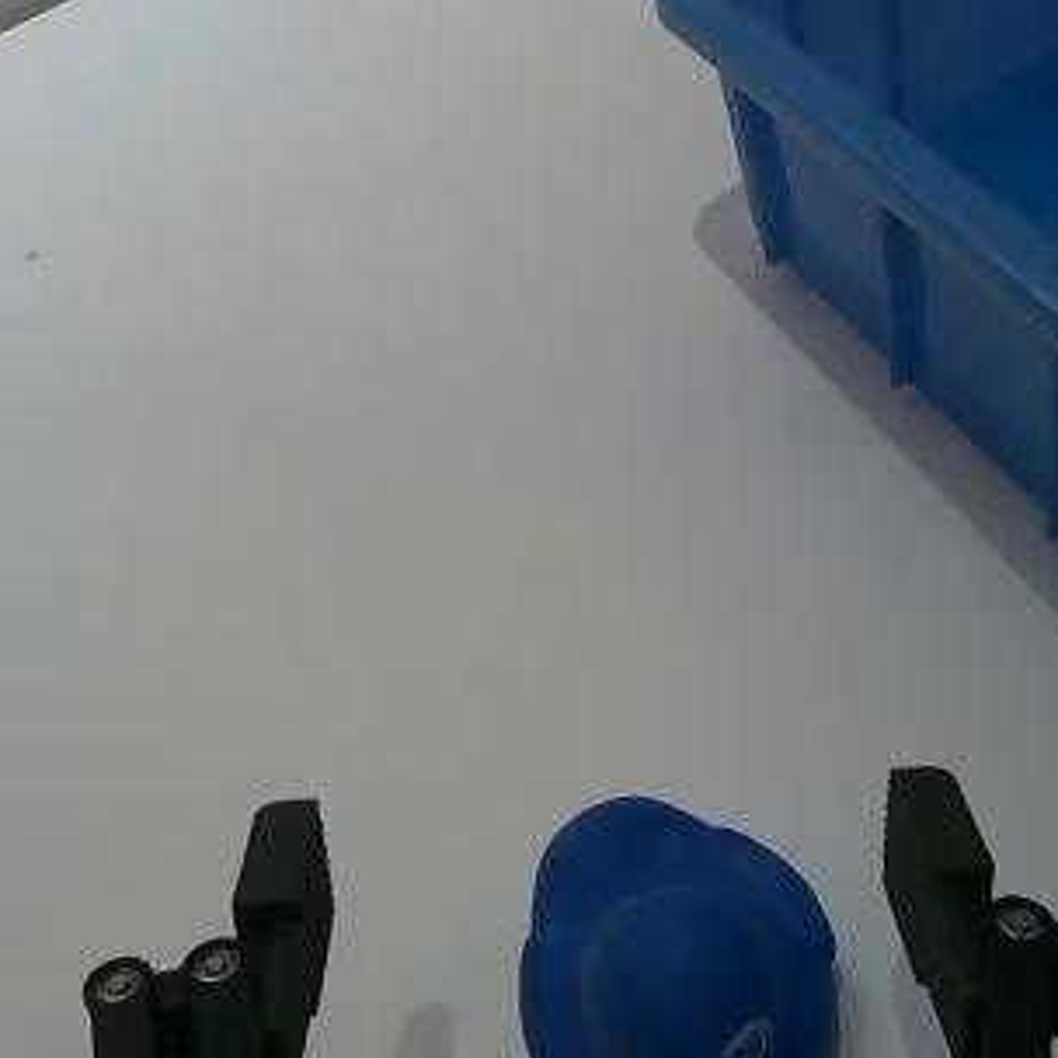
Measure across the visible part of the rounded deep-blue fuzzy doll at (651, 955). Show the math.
Actual size ≈ 4.3 cm
Edges: (523, 953), (833, 958)
Apparent size = √((833 − 523)² + (958 − 953)²) = 310 px
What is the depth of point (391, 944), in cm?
23.0
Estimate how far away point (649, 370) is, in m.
0.300
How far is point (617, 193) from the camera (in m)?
0.342
